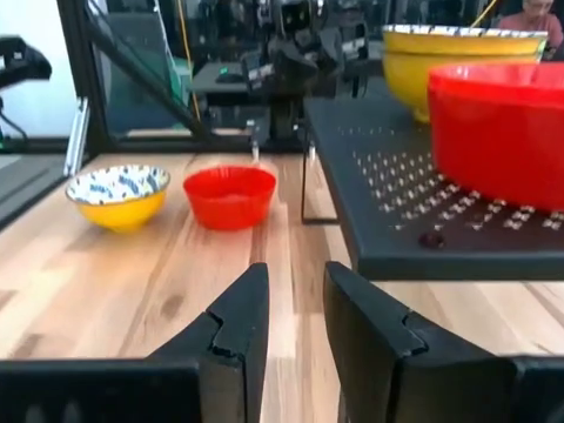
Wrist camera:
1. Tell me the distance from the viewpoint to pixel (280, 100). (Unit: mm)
708
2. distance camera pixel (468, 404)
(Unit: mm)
44
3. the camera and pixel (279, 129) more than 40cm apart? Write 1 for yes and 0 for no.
1
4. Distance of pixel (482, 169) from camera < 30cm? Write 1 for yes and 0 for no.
1
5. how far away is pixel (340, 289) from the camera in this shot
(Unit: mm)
86
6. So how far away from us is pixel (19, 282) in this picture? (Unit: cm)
36.8
